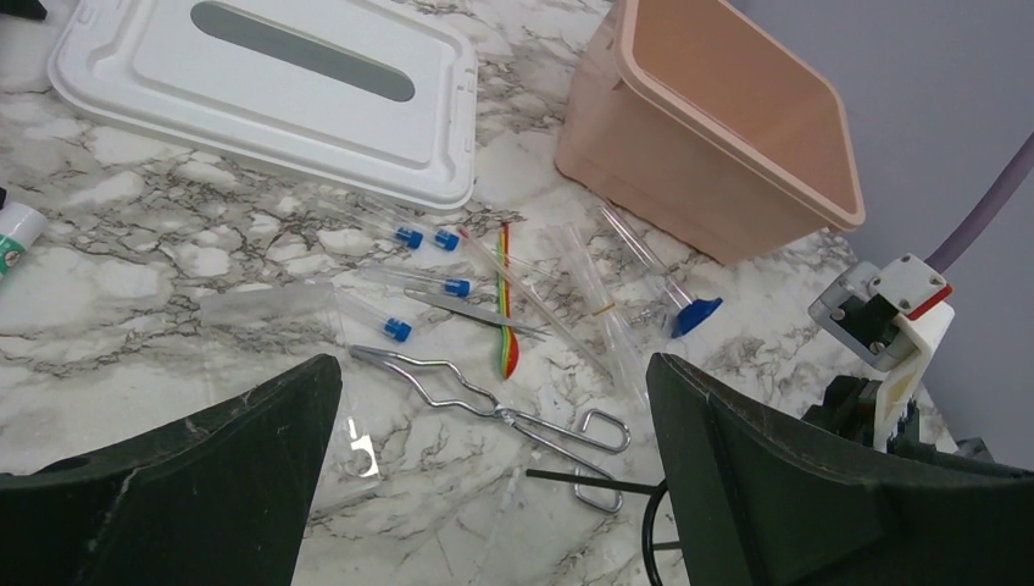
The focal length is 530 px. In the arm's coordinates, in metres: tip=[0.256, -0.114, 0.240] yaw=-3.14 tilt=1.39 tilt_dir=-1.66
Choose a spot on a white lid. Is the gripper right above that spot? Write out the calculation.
White lid: pixel (346, 110)
Where the gripper would land: (338, 485)
Gap right in the image ≈ -0.043 m
Gap up in the image ≈ 0.278 m
Image right, in the arm's axes = (cos(yaw), sin(yaw)) = (cos(-3.14), sin(-3.14)) = (-1.000, -0.002)
Image up, in the arm's axes = (-sin(yaw), cos(yaw)) = (0.002, -1.000)
Move = gap right × image right + gap up × image up = -0.043 × (-1.000, -0.002) + 0.278 × (0.002, -1.000) = (0.044, -0.278) m
Target = tip + move = (0.256, -0.114) + (0.044, -0.278) = (0.300, -0.392) m
Distance to move = √(0.044² + (-0.278)²) = 0.281 m
Lined up (within 0.02 m)? 0.281 ≥ 0.02, so no
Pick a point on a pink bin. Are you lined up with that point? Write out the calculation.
Pink bin: pixel (705, 139)
Where the gripper would land: (338, 485)
Gap right in the image ≈ 0.224 m
Gap up in the image ≈ 0.267 m
Image right, in the arm's axes = (cos(yaw), sin(yaw)) = (cos(-3.14), sin(-3.14)) = (-1.000, -0.002)
Image up, in the arm's axes = (-sin(yaw), cos(yaw)) = (0.002, -1.000)
Move = gap right × image right + gap up × image up = 0.224 × (-1.000, -0.002) + 0.267 × (0.002, -1.000) = (-0.223, -0.267) m
Target = tip + move = (0.256, -0.114) + (-0.223, -0.267) = (0.033, -0.381) m
Distance to move = √((-0.223)² + (-0.267)²) = 0.348 m
Lined up (within 0.02 m)? 0.348 ≥ 0.02, so no
